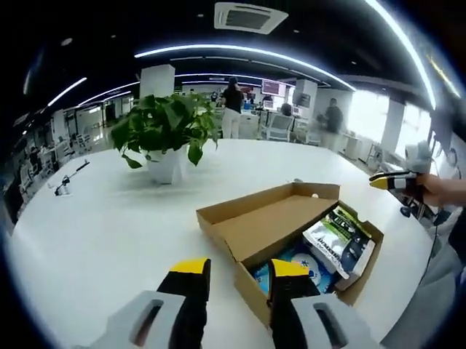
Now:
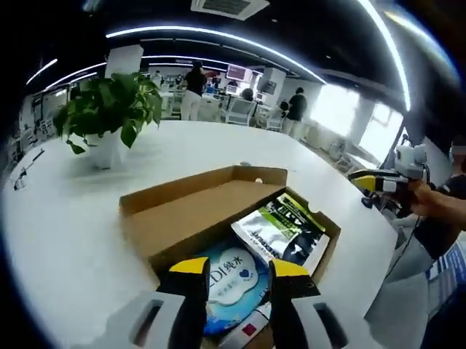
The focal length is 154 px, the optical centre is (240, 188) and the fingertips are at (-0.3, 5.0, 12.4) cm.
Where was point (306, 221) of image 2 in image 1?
[356, 229]
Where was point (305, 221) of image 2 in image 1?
[355, 229]
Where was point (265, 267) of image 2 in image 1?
[325, 269]
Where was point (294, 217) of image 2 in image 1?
[347, 226]
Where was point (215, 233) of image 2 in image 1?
[288, 241]
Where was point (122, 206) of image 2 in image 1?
[201, 217]
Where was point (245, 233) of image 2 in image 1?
[313, 240]
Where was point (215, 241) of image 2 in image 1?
[287, 248]
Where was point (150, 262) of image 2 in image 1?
[242, 264]
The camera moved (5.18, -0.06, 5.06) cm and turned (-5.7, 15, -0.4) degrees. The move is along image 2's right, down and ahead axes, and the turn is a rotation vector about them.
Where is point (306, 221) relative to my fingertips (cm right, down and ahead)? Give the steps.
In image 1: (356, 229)
Lens distortion: too large to triangulate
Depth ≈ 26.9 cm
Right of the camera ≈ 12.6 cm
Down from the camera ≈ 6.2 cm
From the fingertips = (right, down, depth) − fingertips = (12.6, 6.2, 26.9) − (-0.3, 5.0, 12.4) = (12.9, 1.2, 14.5) cm
Is that point where the fingertips would close? no
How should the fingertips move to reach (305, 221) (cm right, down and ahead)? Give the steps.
In image 1: (355, 229)
Lens distortion: too large to triangulate
Depth ≈ 26.8 cm
Right of the camera ≈ 12.4 cm
Down from the camera ≈ 6.2 cm
From the fingertips = (right, down, depth) − fingertips = (12.4, 6.2, 26.8) − (-0.3, 5.0, 12.4) = (12.7, 1.2, 14.4) cm
Is that point where the fingertips would close? no
